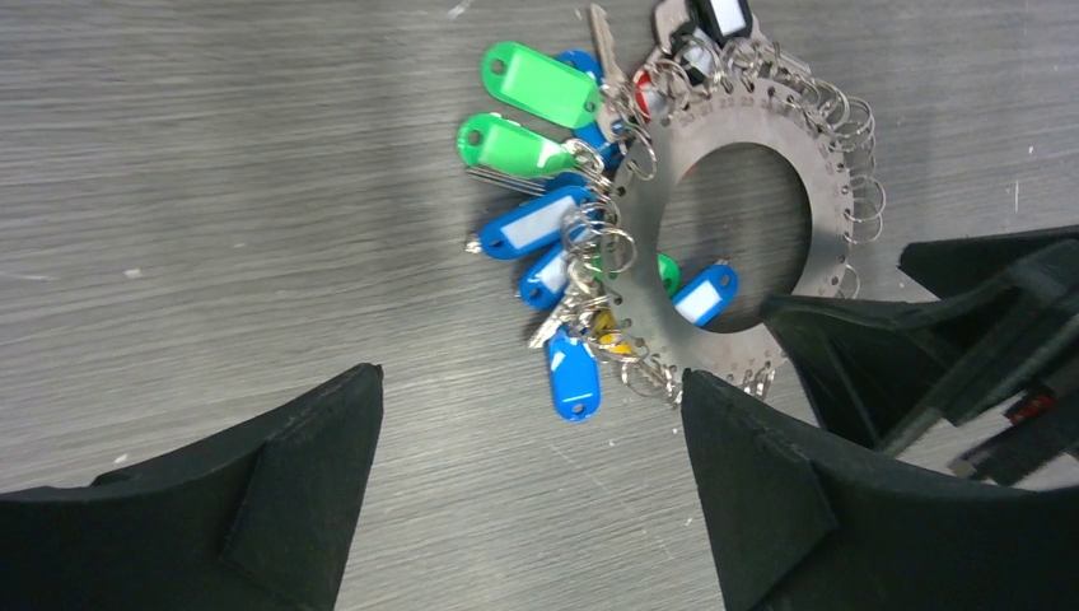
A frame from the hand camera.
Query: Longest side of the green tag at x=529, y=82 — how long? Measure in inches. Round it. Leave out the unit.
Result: 2
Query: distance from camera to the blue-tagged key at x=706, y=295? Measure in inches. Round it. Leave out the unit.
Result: 10
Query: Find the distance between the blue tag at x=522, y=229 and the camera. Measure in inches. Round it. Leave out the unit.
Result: 8
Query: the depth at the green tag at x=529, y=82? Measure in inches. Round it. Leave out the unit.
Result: 8
